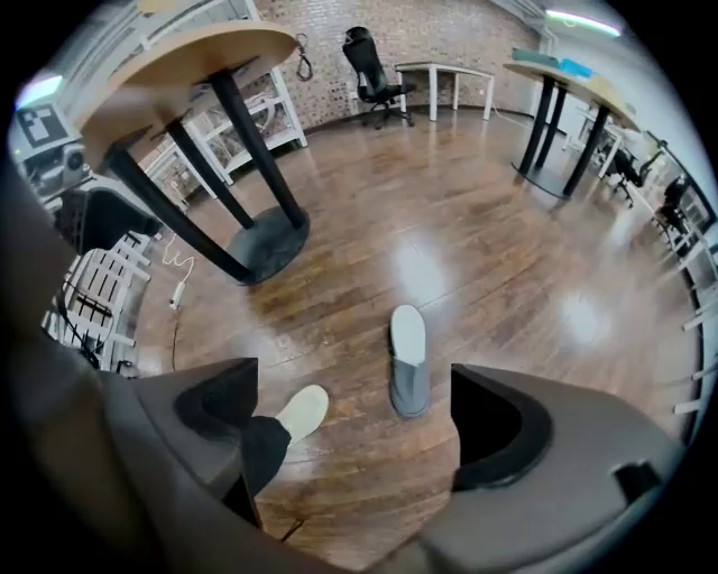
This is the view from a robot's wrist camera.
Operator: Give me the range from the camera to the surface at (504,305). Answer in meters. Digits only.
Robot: 0.510
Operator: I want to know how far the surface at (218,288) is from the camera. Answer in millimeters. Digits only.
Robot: 804
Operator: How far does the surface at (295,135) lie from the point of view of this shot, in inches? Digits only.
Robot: 59.4
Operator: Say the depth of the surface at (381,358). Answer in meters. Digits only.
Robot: 0.518
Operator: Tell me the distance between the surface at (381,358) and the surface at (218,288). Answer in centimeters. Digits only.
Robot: 94.0
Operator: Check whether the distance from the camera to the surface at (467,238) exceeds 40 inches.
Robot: No
